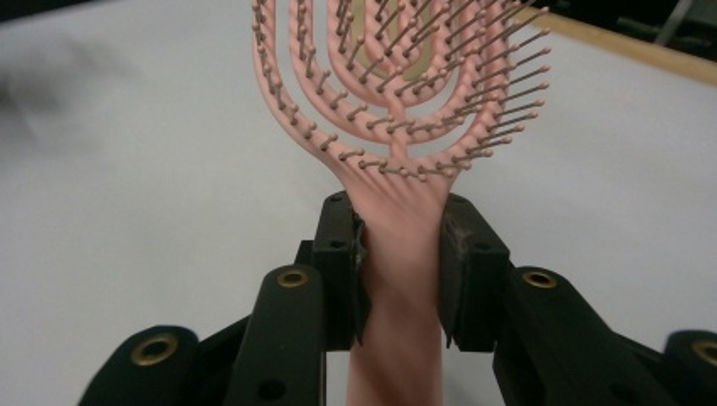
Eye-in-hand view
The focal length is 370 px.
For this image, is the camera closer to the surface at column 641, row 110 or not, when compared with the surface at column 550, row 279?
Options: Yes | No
No
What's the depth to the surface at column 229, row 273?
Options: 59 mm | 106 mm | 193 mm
193 mm
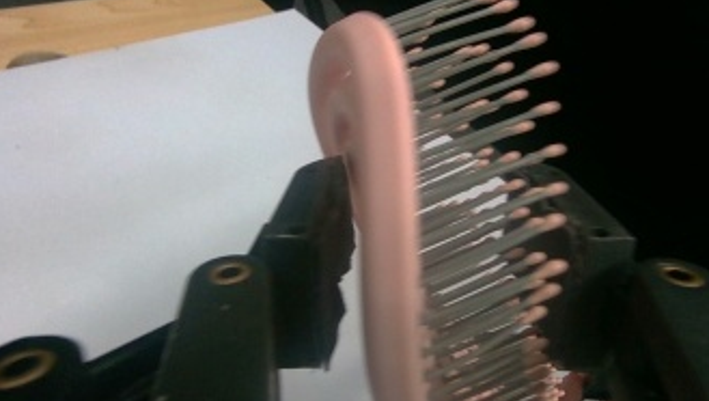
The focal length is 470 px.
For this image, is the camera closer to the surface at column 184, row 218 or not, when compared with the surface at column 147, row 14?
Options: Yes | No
Yes
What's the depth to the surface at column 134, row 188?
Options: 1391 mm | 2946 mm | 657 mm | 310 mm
310 mm
